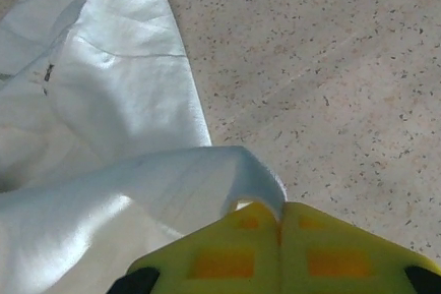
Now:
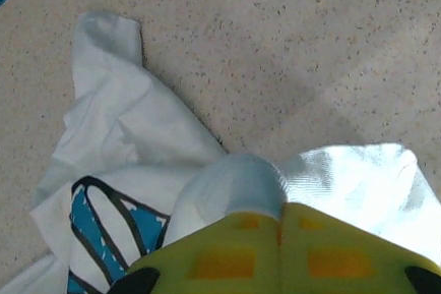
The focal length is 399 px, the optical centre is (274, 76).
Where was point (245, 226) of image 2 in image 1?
on the gripper
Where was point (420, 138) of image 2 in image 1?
[356, 65]
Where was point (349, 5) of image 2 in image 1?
out of view
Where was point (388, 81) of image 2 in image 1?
[327, 10]
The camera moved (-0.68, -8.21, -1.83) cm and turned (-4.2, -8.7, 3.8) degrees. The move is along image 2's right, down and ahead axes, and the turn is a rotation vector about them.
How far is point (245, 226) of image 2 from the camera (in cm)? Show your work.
Same point in image 1: it moves with the camera, so can't triangulate
Depth by eye ~ 7.9 cm
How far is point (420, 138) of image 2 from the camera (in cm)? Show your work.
Same point in image 1: (356, 65)
Lens distortion: small
With the camera's turn undone = (356, 65) rotated by (4.2, 8.7, -3.8) degrees = (420, 27)
Shift in y = 27 - 138 = -111 px
Pixels from centre = 27 - 76 = -49 px
Depth = (focal length * move down - pixels from centre * move ahead) / shift = (399 * (-8.21) - (-49) * (-1.83)) / (-111) = (-3275.79 - 89.67) / (-111) = -3365.46 / (-111) = 30.3 cm
